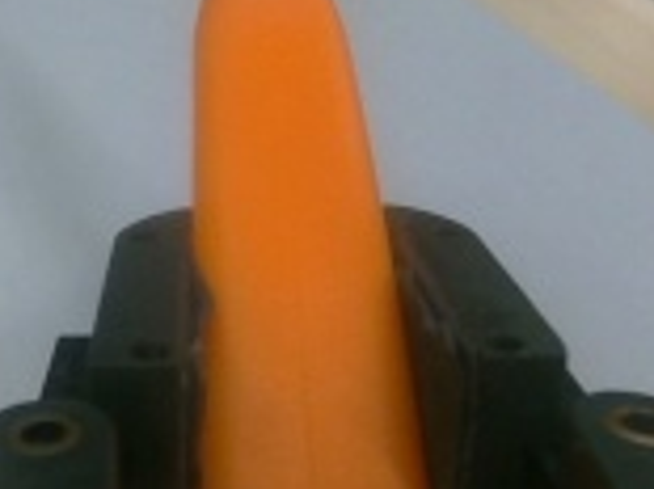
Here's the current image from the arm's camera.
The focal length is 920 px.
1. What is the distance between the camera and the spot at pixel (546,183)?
242mm
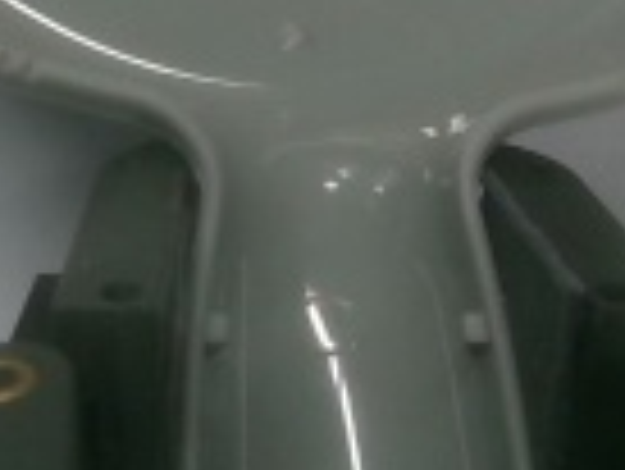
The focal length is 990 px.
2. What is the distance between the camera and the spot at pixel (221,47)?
140mm
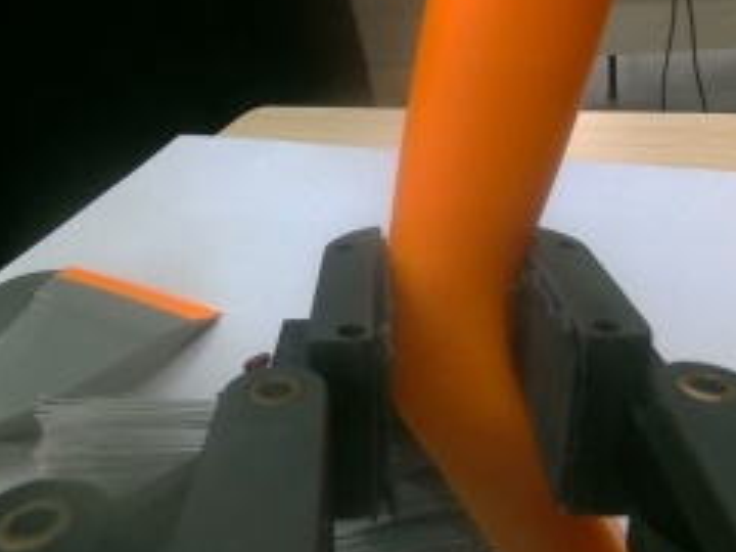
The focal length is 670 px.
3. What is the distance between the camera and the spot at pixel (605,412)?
74mm
